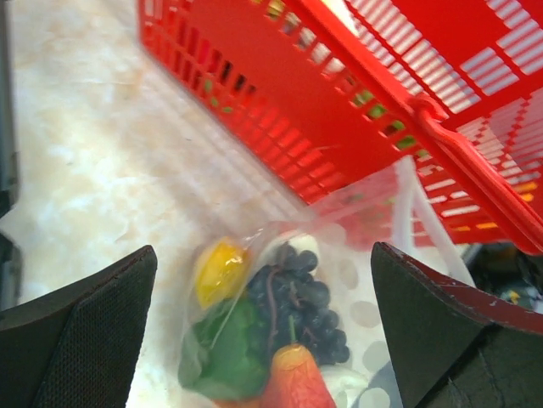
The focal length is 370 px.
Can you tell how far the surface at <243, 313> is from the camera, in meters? I'd estimate 0.296 m.
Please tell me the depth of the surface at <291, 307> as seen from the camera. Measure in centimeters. Around 30.4 cm.
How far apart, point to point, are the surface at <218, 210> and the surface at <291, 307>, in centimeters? It comes to 16.3 cm.
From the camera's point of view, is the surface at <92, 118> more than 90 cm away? No
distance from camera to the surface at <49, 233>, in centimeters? 34.5 cm or so.
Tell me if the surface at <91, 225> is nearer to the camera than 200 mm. No
